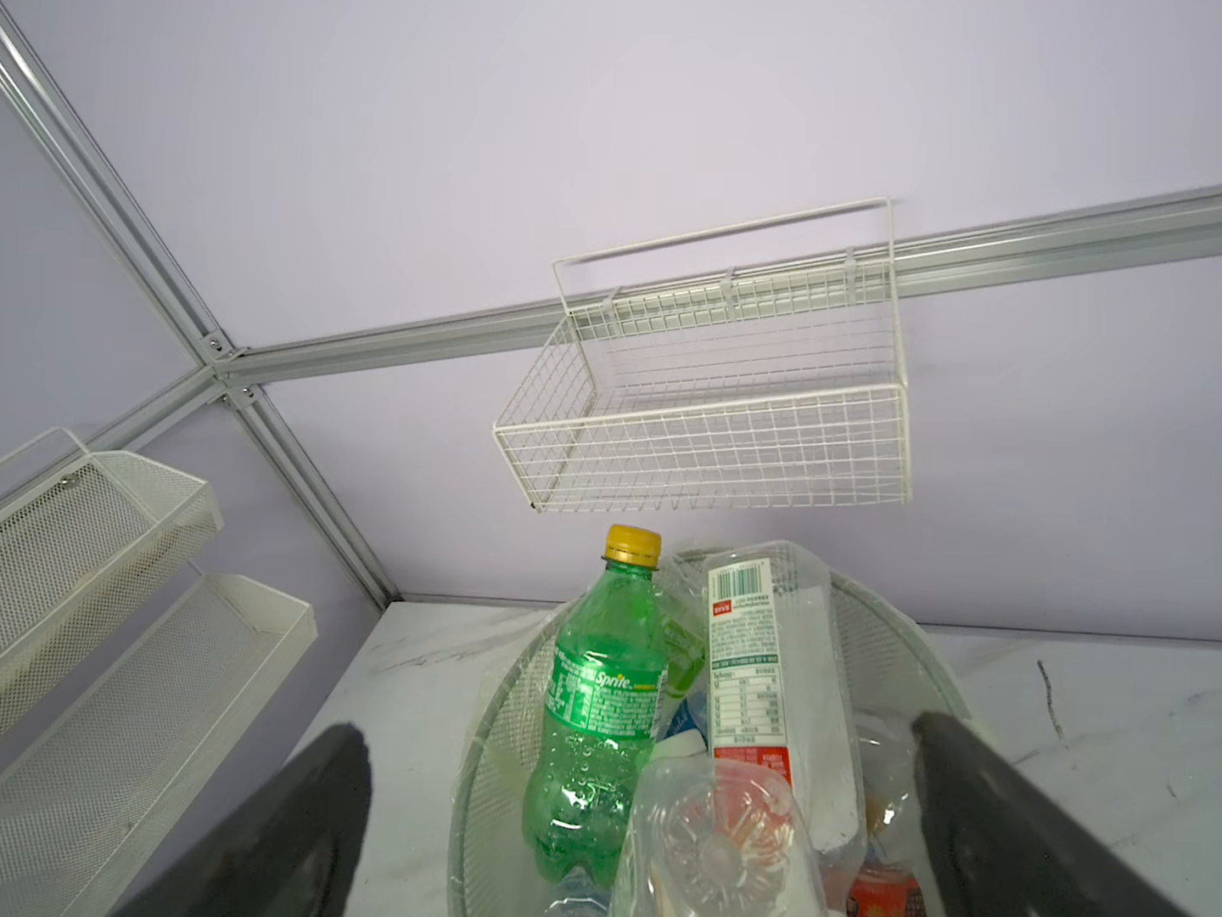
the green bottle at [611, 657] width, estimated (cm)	5.5
